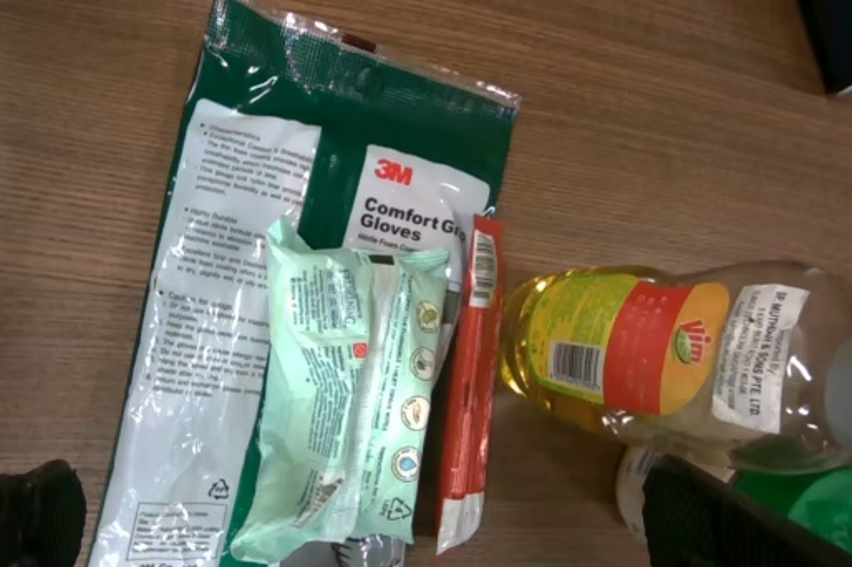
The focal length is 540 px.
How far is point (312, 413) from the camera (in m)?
0.194
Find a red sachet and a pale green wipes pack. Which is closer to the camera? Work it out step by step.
Red sachet: pixel (471, 382), depth ≈ 23.2 cm
Pale green wipes pack: pixel (348, 398), depth ≈ 19.1 cm
Compare the depths: 19.1 < 23.2
Closer to the camera: pale green wipes pack
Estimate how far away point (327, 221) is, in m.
0.220
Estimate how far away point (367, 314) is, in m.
0.195
